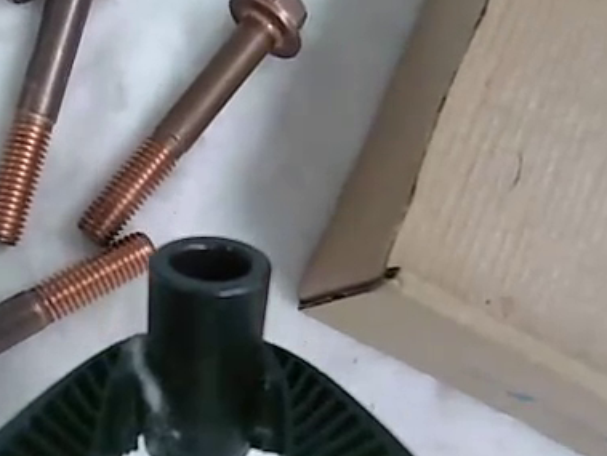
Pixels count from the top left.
In the real scene, pixel x=508, y=424 and pixel x=69, y=15 are separated by 7 inches, point to point.
The distance between the lens and pixel x=508, y=424 is 9 inches.
The additional distance from the camera to pixel x=69, y=15, beyond pixel x=48, y=432, is 3 inches.
Pixel x=188, y=306 appears at a camera distance of 4 inches.
